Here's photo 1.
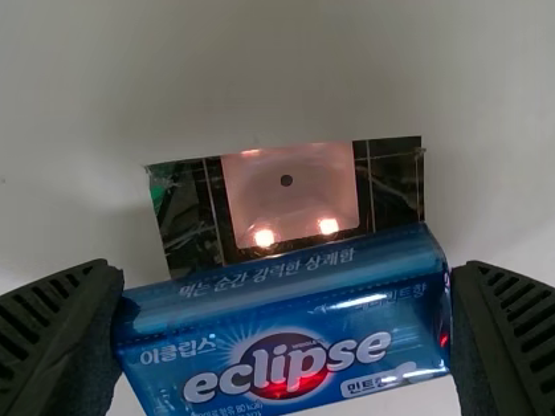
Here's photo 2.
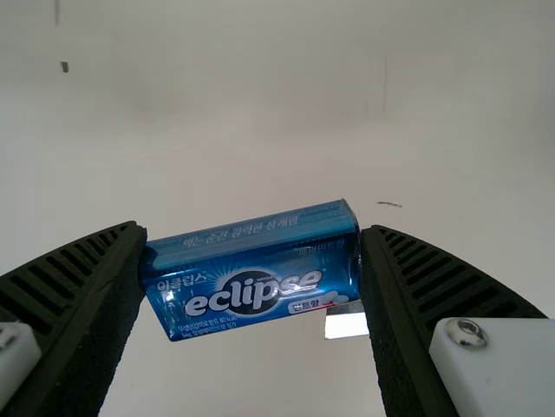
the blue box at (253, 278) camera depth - 11.5 cm
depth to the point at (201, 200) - 24.6 cm
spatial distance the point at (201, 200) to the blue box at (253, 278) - 14.2 cm
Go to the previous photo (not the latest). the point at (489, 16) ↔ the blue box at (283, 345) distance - 8.6 cm
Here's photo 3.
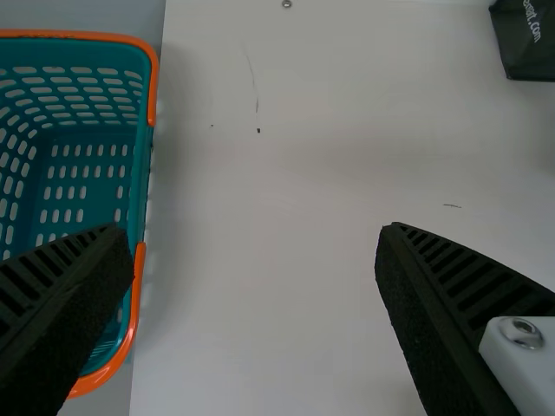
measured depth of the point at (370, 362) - 35.6 cm
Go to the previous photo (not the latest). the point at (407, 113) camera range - 26.7 cm
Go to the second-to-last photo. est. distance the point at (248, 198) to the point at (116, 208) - 9.3 cm
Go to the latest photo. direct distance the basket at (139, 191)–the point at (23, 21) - 42.2 cm
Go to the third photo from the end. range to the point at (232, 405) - 11.9 cm
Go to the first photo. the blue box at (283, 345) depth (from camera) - 11.4 cm
